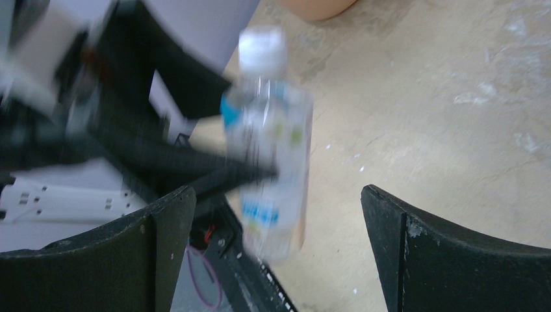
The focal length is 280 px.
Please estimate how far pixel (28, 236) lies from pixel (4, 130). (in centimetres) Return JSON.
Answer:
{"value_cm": 88.7}
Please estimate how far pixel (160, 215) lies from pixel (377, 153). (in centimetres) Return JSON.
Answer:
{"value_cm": 33.8}
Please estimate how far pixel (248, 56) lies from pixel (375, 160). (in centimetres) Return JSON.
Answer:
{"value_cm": 27.4}
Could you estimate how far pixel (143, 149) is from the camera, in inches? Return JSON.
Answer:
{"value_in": 5.7}
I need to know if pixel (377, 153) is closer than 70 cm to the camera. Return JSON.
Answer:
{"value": true}
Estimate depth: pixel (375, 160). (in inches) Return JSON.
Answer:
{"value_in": 15.3}
